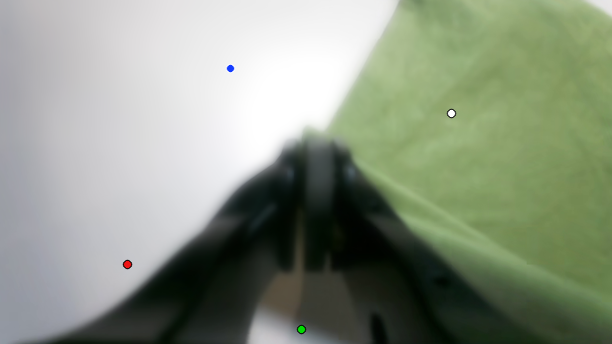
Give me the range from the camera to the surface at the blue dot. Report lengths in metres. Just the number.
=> 0.208
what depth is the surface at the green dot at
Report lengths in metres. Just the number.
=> 0.173
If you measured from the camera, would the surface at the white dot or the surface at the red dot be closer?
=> surface at the red dot
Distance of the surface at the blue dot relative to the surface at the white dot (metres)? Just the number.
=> 0.161
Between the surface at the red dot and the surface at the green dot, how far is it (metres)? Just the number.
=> 0.098
